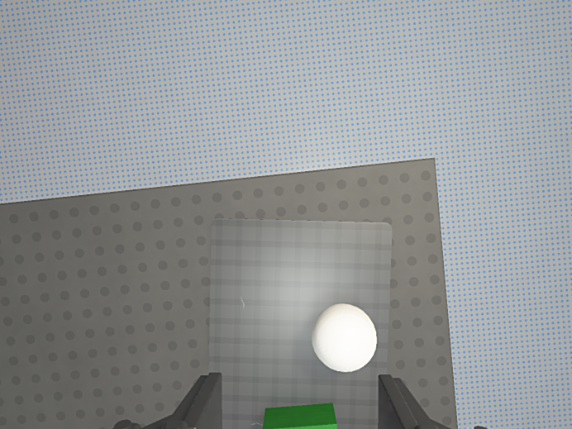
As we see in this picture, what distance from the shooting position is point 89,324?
0.40 metres

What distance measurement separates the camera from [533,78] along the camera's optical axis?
4.164ft

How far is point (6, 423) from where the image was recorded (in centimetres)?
40.3

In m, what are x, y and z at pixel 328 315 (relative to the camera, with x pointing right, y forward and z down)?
(0.043, 0.342, 0.101)

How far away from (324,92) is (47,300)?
113.4 cm

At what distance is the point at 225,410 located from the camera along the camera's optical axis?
1.293 ft

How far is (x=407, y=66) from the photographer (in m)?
1.28

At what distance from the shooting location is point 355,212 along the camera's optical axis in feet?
1.26

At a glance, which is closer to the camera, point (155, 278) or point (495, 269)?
point (155, 278)

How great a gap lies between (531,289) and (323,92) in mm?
1089

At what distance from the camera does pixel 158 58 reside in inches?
51.13

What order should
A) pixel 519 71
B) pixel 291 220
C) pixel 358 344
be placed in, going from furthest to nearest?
1. pixel 519 71
2. pixel 291 220
3. pixel 358 344

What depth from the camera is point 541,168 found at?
1281 mm

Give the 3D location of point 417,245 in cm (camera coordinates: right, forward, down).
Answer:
(14.8, 38.4, 3.5)

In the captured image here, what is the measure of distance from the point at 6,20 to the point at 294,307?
1.64 m

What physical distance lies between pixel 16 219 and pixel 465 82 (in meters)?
1.41
